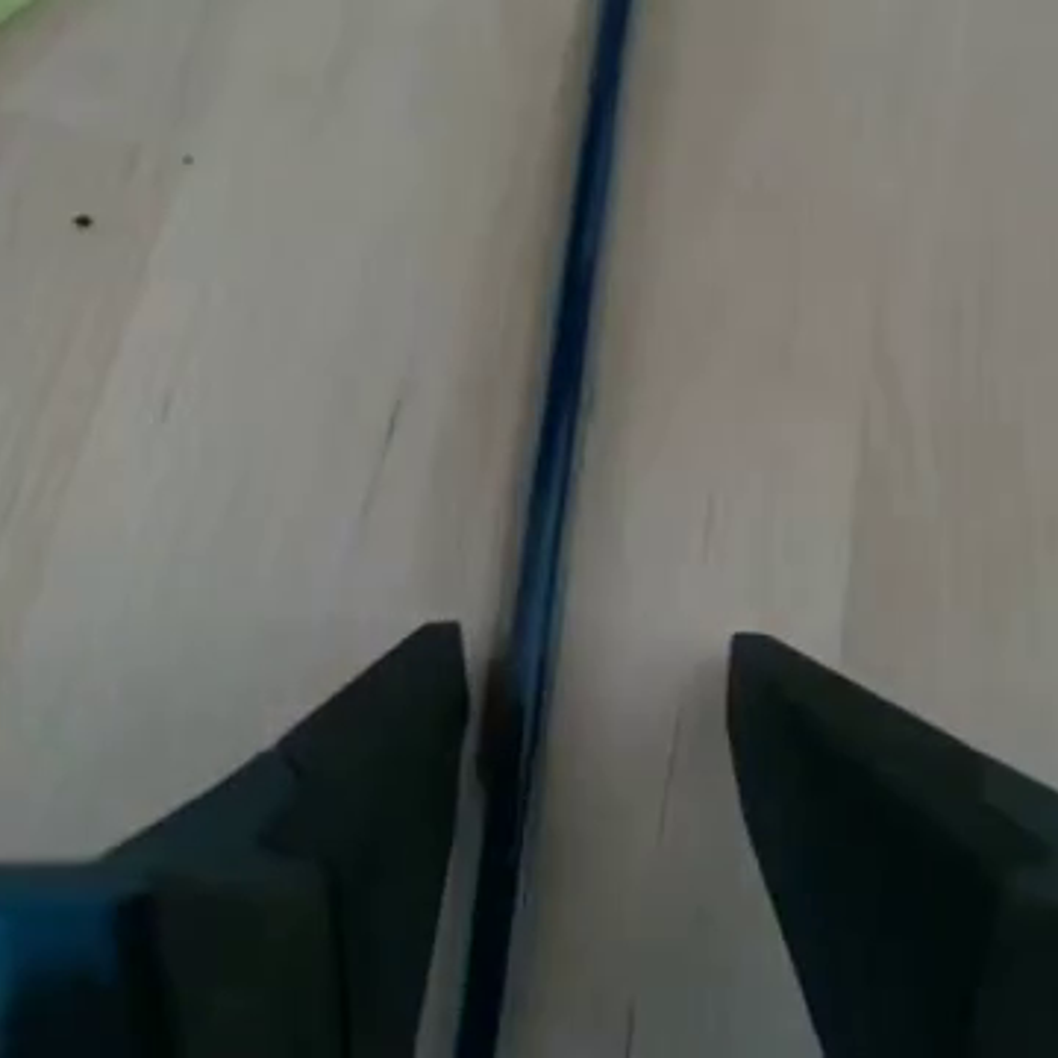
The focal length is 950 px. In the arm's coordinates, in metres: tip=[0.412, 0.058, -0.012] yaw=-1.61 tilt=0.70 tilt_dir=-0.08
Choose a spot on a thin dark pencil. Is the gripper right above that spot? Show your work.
Thin dark pencil: at (556, 501)
Spot straight below the gripper: (591, 690)
Offset right in the picture ≈ -0.004 m
Offset up in the picture ≈ 0.021 m
Picture right, in the arm's axes = (cos(yaw), sin(yaw)) = (cos(-1.61), sin(-1.61)) = (-0.039, -0.999)
Picture up, in the arm's axes = (-sin(yaw), cos(yaw)) = (0.999, -0.039)
Move = offset right * picture right + offset up * picture up = -0.004 * (-0.039, -0.999) + 0.021 * (0.999, -0.039) = (0.021, 0.003) m
Goal = tip + move = (0.412, 0.058) + (0.021, 0.003) = (0.433, 0.061) m
Distance to move = sqrt(0.021^2 + 0.003^2) = 0.021 m
Lined up (within 0.02 m)? 0.021 >= 0.02, so no
